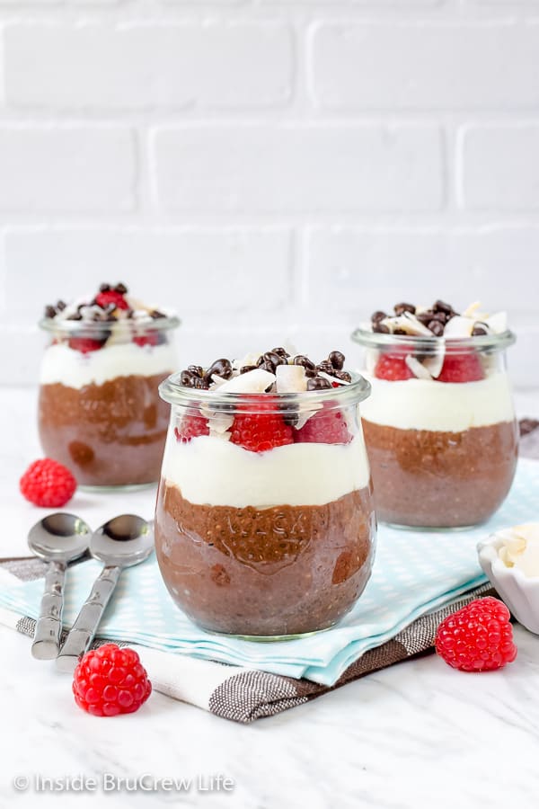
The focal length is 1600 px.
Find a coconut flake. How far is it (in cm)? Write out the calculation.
Position in the image: (249, 382)
Edges: (219, 388), (274, 377)
Size in pixels = sqrt((274 - 219)**2 + (388 - 377)**2) = 56 px
Actual size ~ 1.8 cm
Depth = focal length * actual size / size in pixels = 1600 * 1.8 / 56 = 51.4 cm
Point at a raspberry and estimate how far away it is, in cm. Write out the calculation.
Position in the image: (110, 681)
Edges: (73, 683), (149, 680)
Size in pixels = sqrt((149 - 73)**2 + (683 - 680)**2) = 76 px
Actual size ~ 2.3 cm
Depth = focal length * actual size / size in pixels = 1600 * 2.3 / 76 = 48.4 cm
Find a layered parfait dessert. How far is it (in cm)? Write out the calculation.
Position in the image: (266, 493)
Edges: (263, 636), (271, 351)
Size in pixels = sqrt((271 - 263)**2 + (636 - 351)**2) = 285 px
Actual size ~ 9.3 cm
Depth = focal length * actual size / size in pixels = 1600 * 9.3 / 285 = 52.2 cm
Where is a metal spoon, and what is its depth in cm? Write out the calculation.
Position in the image: (116, 557)
Edges: (62, 671), (136, 516)
Size in pixels = sqrt((136 - 62)**2 + (671 - 516)**2) = 172 px
Actual size ~ 6.4 cm
Depth = focal length * actual size / size in pixels = 1600 * 6.4 / 172 = 59.5 cm
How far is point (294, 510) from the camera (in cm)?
51.6
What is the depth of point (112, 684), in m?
0.482
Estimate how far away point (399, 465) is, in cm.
64.2
